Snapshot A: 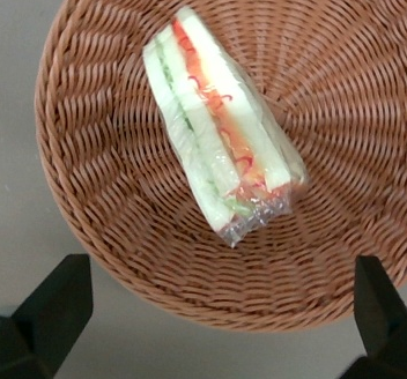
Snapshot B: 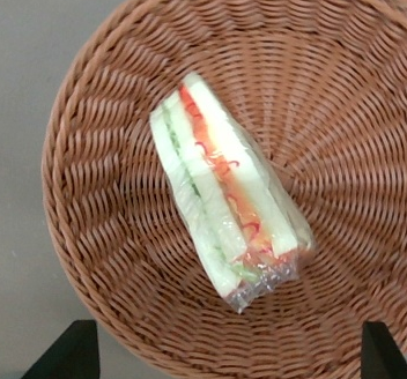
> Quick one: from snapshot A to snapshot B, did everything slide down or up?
down
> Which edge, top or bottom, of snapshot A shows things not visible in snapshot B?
bottom
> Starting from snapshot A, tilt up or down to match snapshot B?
up
